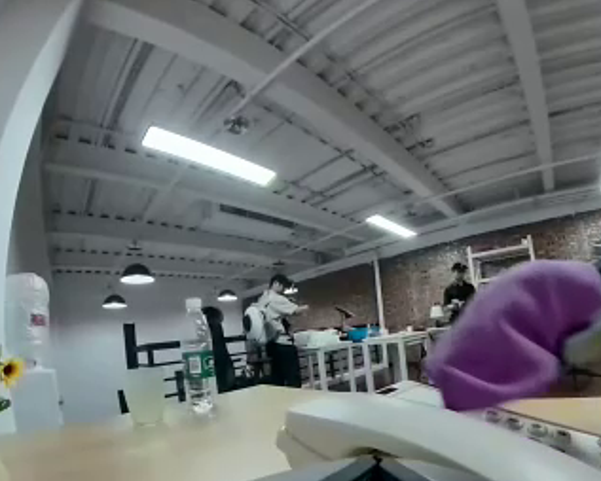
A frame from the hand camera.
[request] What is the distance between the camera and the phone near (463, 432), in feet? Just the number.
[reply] 0.3
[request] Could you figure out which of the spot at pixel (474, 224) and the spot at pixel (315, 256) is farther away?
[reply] spot at pixel (315, 256)
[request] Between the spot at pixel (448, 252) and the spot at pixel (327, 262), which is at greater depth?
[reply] spot at pixel (327, 262)
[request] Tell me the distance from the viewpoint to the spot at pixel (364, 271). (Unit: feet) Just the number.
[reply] 17.4
